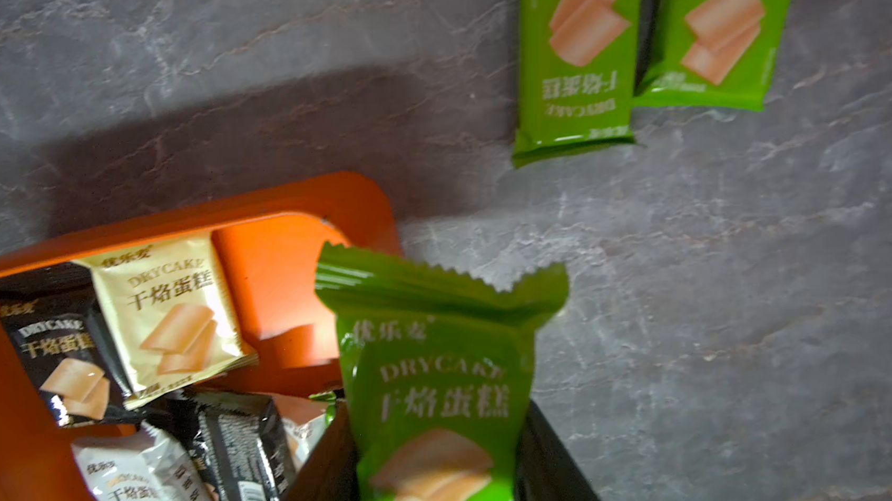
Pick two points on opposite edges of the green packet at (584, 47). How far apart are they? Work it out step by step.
Actual span: about 4.4 cm
Edges: (520, 50), (636, 45)
Apparent span = sqrt((636 - 520)^2 + (50 - 45)^2) = 116 px
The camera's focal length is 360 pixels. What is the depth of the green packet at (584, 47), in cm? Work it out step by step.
Depth = focal length * actual span / apparent span = 360 * 4.4 / 116 = 13.7 cm
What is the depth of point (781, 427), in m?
0.198
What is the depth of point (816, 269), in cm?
17.3
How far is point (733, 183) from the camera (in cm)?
16.3
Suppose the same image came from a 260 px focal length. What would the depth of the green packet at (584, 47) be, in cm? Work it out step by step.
Depth = focal length * actual span / apparent span = 260 * 4.4 / 116 = 9.9 cm
